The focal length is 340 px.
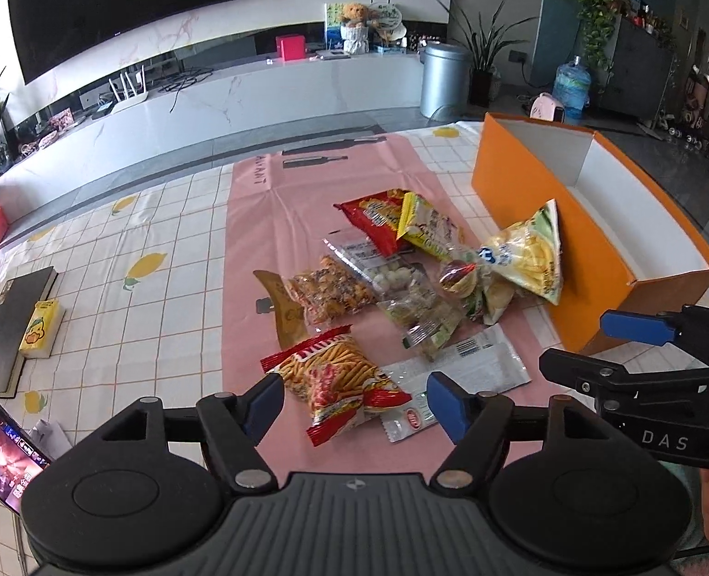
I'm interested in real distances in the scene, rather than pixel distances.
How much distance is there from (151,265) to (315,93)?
145.4 cm

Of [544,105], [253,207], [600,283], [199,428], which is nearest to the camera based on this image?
[199,428]

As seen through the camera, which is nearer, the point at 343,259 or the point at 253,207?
the point at 343,259

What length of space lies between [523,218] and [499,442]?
32.8cm

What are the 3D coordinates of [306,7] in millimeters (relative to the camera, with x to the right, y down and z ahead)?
(-242, -1435, 1300)

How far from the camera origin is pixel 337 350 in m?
0.248

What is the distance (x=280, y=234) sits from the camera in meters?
0.389

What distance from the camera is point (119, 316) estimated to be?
314 mm

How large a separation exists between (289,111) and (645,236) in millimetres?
1586

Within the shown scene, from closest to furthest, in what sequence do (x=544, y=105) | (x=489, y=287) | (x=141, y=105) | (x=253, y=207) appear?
(x=489, y=287)
(x=253, y=207)
(x=141, y=105)
(x=544, y=105)

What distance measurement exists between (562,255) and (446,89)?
60.02 inches

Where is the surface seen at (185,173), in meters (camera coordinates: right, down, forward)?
(-0.715, -0.490, 1.276)

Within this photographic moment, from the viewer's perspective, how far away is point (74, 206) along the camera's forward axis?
3.955 feet

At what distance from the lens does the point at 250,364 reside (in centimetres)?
28.3

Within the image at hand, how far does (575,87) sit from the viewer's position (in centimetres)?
168.5

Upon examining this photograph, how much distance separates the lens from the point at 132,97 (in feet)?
4.084

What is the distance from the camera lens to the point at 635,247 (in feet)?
1.198

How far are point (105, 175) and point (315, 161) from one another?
152.7cm

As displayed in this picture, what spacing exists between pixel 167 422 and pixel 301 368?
160 mm

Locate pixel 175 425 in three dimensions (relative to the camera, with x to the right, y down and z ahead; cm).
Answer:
(-5.1, 3.9, 8.2)

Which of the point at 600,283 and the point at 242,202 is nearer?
the point at 600,283

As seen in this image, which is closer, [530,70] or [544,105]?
[544,105]

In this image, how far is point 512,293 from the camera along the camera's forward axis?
29.8 cm
